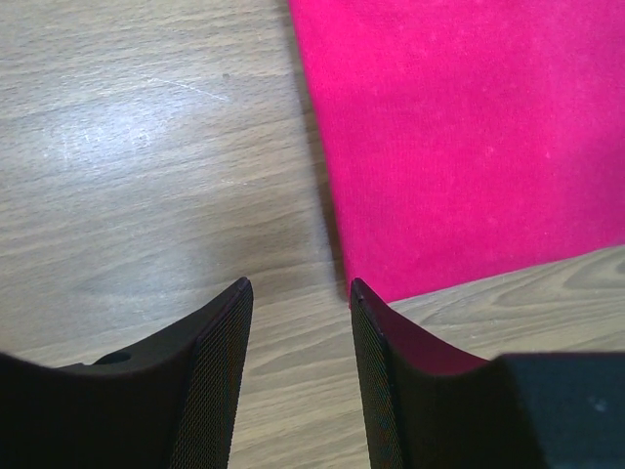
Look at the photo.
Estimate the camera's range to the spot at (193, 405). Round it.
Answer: 3 inches
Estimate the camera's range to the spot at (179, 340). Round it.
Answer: 3 inches
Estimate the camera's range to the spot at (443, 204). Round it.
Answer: 8 inches
